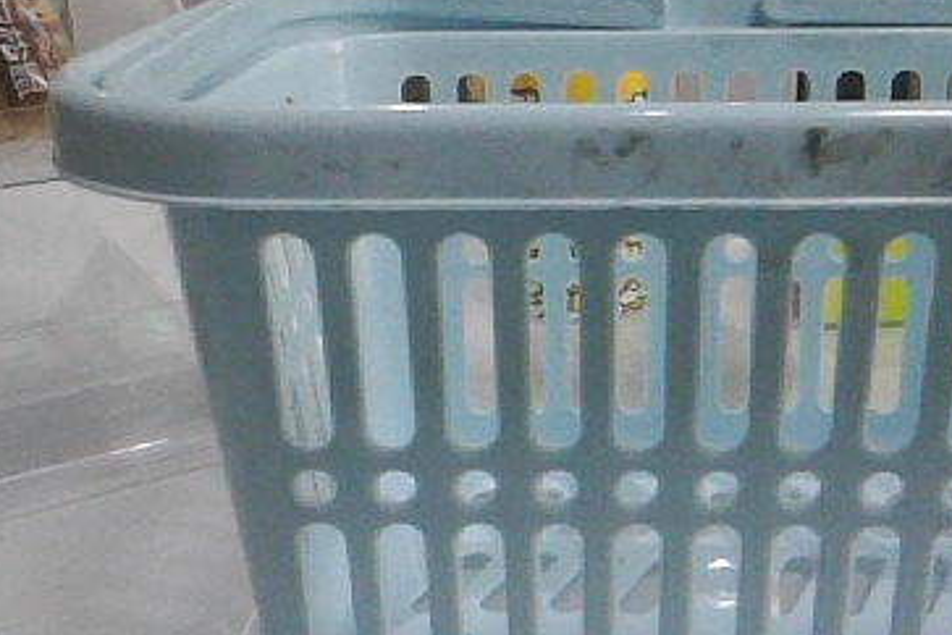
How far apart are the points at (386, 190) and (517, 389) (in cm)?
6.1
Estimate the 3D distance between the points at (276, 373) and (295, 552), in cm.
4.8
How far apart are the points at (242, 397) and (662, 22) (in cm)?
22.6
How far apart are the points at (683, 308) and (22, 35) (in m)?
0.39
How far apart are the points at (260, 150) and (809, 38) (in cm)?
25.5
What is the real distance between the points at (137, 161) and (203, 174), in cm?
1.5
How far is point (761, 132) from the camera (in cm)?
24.4
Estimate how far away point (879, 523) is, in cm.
30.3
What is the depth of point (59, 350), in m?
0.62
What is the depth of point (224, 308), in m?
0.29
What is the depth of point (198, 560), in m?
0.45
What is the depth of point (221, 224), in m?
0.28
